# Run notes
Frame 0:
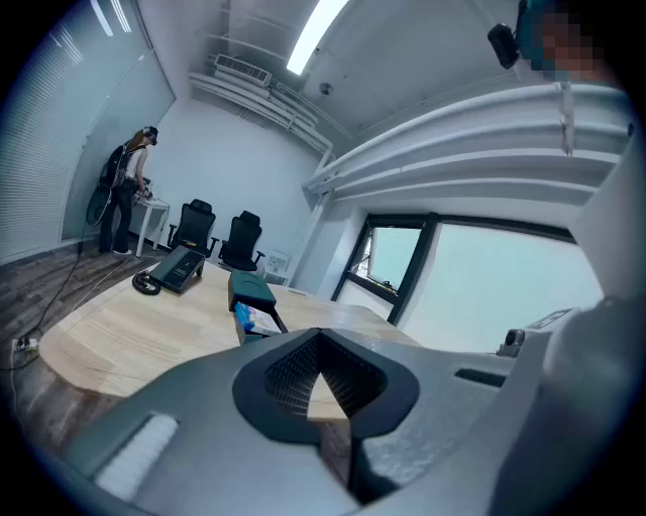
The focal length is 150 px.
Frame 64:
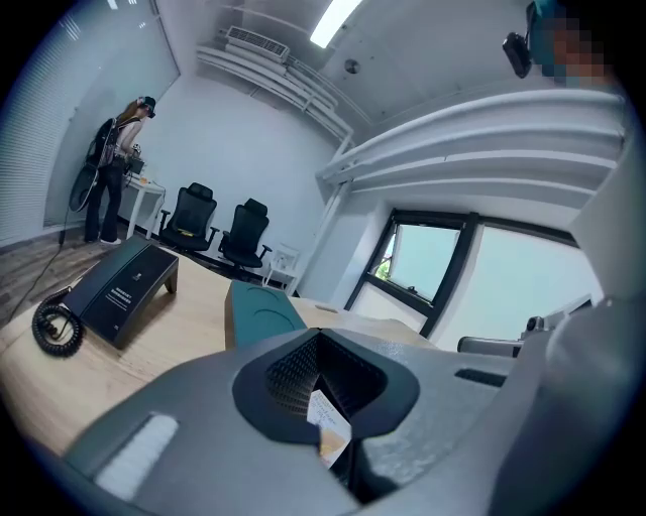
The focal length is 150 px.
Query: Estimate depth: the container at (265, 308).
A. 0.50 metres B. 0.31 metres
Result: B. 0.31 metres
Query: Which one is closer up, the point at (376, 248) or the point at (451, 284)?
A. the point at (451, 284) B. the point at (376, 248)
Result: A. the point at (451, 284)
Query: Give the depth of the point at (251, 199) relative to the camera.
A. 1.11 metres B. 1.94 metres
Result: B. 1.94 metres
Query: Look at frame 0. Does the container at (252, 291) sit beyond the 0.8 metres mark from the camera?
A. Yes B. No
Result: B. No
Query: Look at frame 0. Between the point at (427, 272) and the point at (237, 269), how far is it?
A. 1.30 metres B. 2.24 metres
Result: B. 2.24 metres
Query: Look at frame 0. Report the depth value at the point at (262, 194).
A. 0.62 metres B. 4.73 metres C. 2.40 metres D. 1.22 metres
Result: C. 2.40 metres
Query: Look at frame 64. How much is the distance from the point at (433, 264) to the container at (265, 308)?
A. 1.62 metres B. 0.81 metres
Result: A. 1.62 metres
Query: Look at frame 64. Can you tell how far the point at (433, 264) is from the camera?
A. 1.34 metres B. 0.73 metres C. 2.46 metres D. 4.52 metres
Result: A. 1.34 metres
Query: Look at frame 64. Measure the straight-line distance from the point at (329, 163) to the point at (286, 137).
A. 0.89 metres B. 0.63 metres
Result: A. 0.89 metres
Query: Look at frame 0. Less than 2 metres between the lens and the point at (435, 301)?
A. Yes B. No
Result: A. Yes
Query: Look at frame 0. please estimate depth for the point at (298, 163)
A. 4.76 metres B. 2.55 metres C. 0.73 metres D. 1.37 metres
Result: B. 2.55 metres
